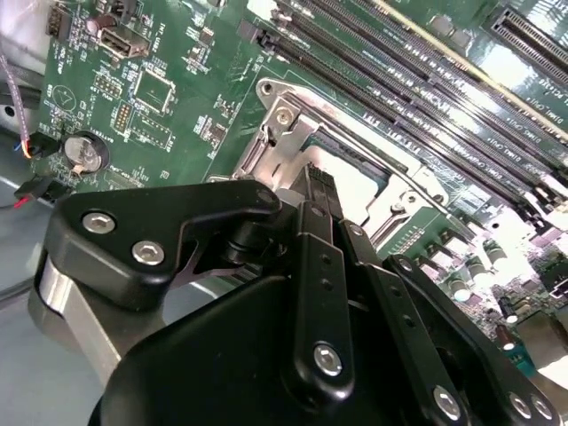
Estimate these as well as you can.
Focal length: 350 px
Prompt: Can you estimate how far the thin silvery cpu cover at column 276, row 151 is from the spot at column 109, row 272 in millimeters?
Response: 104 mm

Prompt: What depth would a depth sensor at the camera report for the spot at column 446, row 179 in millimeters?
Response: 160 mm

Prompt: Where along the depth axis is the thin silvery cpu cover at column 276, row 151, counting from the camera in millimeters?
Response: 159 mm

